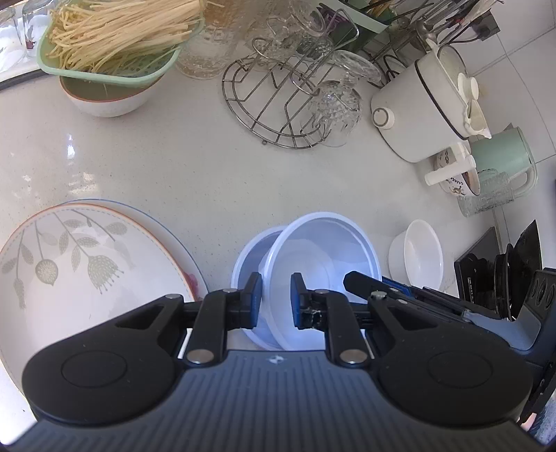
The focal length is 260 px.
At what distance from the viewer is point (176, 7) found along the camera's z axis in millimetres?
133

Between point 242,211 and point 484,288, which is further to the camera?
point 484,288

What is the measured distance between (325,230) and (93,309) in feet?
0.686

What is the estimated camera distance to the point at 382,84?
51.5cm

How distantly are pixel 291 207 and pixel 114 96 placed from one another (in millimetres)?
224

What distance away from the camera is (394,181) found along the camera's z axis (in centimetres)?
42.3

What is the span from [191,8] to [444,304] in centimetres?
31.6

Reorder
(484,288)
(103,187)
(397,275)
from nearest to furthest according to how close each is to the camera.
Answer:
(103,187)
(397,275)
(484,288)

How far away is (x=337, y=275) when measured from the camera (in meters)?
0.224

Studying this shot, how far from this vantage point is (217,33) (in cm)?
22.7

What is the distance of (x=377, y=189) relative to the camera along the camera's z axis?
393 millimetres

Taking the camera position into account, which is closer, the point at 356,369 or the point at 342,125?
the point at 356,369

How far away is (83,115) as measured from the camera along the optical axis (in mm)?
210

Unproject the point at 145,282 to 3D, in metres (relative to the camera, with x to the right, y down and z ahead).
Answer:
(-0.107, 0.052, 0.186)

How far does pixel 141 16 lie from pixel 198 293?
0.229m

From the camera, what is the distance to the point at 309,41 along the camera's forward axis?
265 millimetres

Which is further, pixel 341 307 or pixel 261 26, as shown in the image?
pixel 261 26

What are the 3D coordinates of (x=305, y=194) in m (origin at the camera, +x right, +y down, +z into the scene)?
(0.035, -0.030, 0.320)

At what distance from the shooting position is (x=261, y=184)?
294 mm

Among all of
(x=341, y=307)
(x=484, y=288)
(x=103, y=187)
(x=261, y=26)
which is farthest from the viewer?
(x=484, y=288)

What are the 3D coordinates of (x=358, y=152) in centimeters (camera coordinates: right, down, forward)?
(12.9, -10.6, 39.3)

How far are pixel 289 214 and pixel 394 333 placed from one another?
0.240 meters

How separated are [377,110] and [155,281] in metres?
0.425
